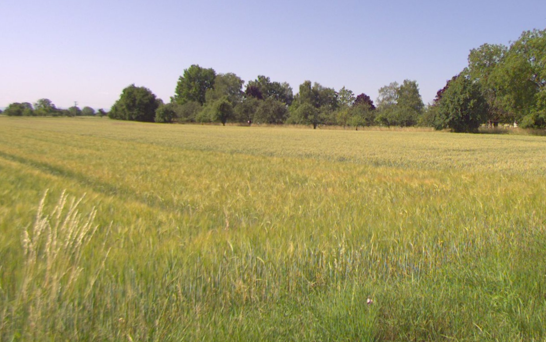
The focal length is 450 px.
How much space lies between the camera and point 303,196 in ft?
31.3

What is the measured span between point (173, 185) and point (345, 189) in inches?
187

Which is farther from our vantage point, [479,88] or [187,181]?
[479,88]

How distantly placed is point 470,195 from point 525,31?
61.6 meters

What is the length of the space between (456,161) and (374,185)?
287 inches

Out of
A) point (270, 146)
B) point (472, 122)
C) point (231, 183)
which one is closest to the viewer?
point (231, 183)

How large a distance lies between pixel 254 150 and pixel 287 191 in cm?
1426

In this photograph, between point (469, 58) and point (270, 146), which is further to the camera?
point (469, 58)

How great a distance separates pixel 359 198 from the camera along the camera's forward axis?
937 centimetres

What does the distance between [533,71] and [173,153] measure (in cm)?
5093

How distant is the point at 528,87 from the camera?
5829 centimetres

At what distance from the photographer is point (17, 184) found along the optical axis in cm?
1182

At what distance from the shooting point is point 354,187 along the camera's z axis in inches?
420

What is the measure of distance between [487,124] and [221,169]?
67892 millimetres

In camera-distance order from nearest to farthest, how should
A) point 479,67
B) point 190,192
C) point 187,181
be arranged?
1. point 190,192
2. point 187,181
3. point 479,67

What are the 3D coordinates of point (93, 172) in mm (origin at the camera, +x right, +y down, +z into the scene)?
(-5992, -7, 16320)

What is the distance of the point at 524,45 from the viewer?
56582mm

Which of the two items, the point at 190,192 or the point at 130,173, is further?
the point at 130,173

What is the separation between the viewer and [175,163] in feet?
55.8

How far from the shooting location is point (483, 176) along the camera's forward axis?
11.8 m

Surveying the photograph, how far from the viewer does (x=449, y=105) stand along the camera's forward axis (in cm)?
5931

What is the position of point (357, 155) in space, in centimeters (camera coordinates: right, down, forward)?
(369, -64, 1948)

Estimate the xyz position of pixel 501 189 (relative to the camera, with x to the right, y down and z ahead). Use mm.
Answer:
(4476, 356, 8461)
